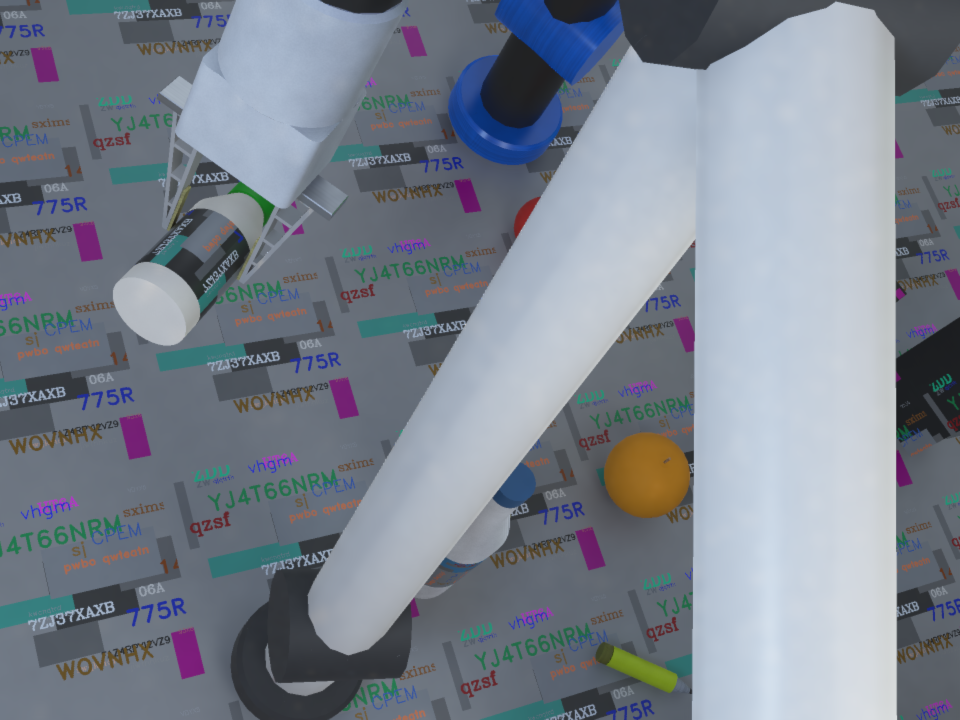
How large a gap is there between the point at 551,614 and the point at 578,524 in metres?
0.091

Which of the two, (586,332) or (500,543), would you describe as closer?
(586,332)

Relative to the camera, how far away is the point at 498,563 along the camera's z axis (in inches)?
45.16

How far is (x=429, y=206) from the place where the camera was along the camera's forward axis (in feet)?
4.182

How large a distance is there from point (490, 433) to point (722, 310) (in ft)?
0.809

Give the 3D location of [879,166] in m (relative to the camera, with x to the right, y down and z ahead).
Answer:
(0.118, -0.057, 0.382)

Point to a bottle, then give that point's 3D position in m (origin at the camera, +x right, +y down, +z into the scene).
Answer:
[191, 265], at (-0.165, -0.054, 0.738)

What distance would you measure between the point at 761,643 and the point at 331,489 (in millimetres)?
781

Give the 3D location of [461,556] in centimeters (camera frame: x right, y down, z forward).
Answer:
(-1.4, 15.2, 99.6)

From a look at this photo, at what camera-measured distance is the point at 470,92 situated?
1304mm

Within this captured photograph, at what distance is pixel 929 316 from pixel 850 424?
114.1 cm

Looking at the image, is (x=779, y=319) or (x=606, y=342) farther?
(x=606, y=342)

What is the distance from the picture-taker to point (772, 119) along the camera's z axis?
1.243 feet

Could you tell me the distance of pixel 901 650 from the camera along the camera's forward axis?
4.107ft

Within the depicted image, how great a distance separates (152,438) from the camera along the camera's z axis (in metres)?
1.087

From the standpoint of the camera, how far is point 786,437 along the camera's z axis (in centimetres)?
37.1

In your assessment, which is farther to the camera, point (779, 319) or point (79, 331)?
point (79, 331)

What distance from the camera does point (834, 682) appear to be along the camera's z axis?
14.37 inches
